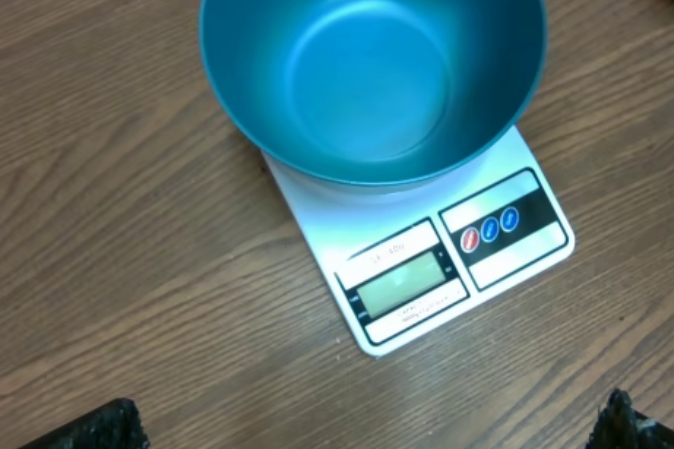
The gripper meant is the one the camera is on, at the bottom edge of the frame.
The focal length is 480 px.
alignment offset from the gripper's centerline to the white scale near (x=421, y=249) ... Right by 1in, down by 2in
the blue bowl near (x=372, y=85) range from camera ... 11in
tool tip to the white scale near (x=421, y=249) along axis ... 8in
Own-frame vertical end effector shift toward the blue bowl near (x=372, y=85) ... Up
